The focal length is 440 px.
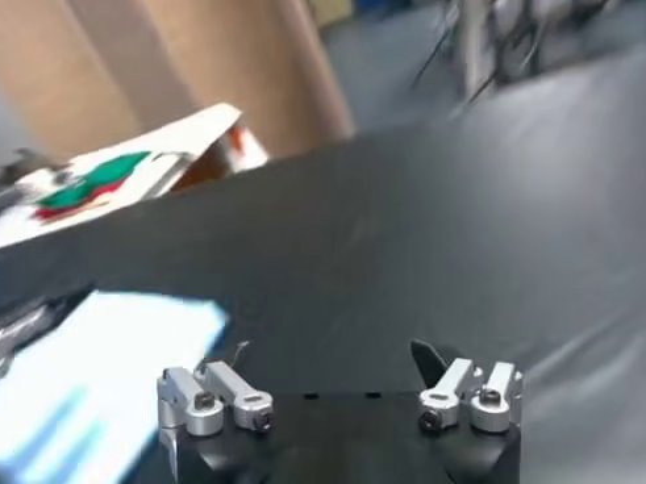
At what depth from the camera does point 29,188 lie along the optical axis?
3.377ft

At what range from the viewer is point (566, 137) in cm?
42.4

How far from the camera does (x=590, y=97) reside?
463 millimetres

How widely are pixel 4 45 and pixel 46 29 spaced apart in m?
0.196

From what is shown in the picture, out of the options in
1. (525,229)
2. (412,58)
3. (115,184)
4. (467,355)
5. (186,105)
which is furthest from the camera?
(412,58)

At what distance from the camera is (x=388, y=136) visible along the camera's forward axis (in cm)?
58.9

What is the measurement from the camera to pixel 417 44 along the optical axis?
4.075 m

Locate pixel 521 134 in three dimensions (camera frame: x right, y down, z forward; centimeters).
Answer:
(20.8, -11.2, 45.9)

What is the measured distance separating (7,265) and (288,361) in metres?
0.791

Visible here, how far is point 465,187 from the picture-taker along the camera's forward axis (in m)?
0.424

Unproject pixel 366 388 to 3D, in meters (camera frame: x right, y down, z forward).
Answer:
(0.029, 0.097, 0.286)

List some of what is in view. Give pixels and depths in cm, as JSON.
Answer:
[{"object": "shirt", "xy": [86, 380], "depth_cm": 42.2}]

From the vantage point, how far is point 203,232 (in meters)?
0.586

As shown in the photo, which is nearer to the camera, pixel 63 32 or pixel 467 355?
pixel 467 355

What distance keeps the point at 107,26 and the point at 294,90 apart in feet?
2.759

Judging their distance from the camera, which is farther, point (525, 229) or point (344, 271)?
point (344, 271)

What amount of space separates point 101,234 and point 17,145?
12.566 feet

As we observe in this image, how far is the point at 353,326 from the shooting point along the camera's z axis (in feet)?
1.103
